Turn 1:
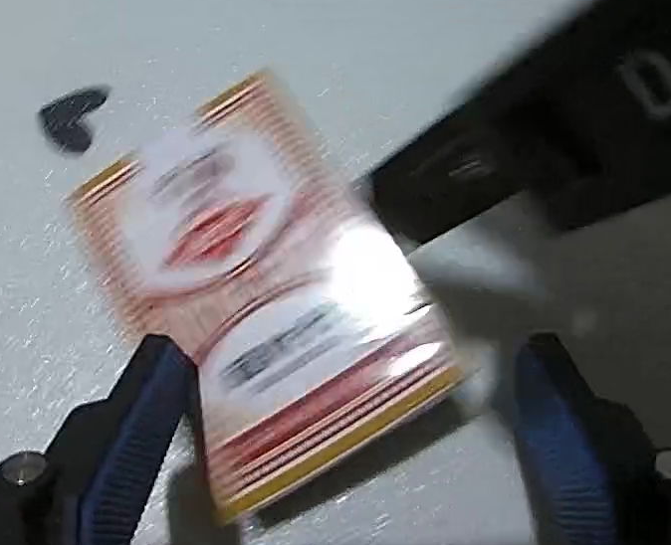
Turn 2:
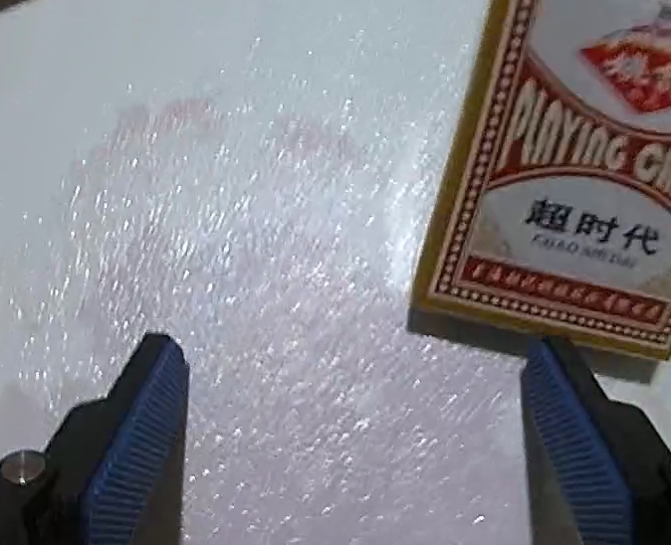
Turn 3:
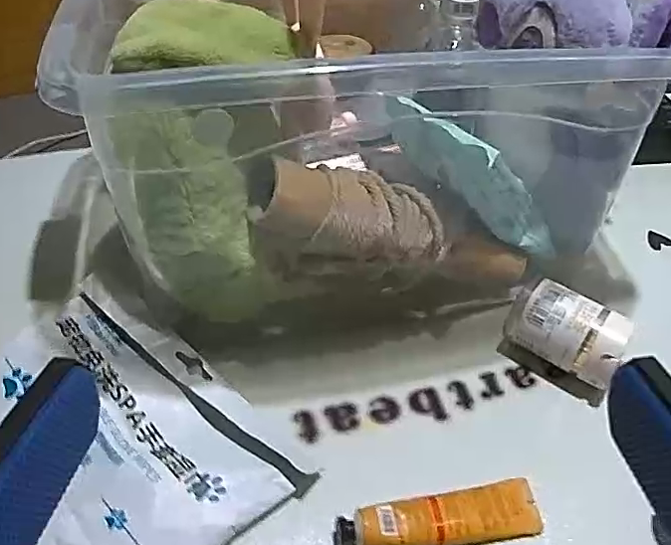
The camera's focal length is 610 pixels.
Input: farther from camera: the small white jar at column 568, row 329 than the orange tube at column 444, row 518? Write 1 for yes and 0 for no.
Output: 1
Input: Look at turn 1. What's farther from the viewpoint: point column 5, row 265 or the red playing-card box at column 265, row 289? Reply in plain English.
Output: Point column 5, row 265, it's more distant.
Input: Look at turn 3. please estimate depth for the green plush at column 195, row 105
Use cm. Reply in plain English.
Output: The depth is 24.7 cm.
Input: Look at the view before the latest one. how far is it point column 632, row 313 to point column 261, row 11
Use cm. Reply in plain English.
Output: Somewhere around 11.8 cm.
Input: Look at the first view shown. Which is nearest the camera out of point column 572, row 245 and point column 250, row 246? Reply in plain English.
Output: The nearer one is point column 250, row 246.
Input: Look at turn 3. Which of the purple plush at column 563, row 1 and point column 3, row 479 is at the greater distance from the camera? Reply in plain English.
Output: The purple plush at column 563, row 1 lies farther out.
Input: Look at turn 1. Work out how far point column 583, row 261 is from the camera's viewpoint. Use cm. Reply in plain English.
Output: Approximately 16.1 cm.
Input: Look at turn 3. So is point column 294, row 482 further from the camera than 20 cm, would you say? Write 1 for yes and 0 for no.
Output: 1
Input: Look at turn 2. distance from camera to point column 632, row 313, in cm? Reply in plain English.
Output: 10.6 cm or so.
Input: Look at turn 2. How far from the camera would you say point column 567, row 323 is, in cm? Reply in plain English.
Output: Roughly 11.1 cm.
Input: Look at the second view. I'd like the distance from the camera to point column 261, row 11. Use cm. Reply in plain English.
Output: Roughly 15.2 cm.
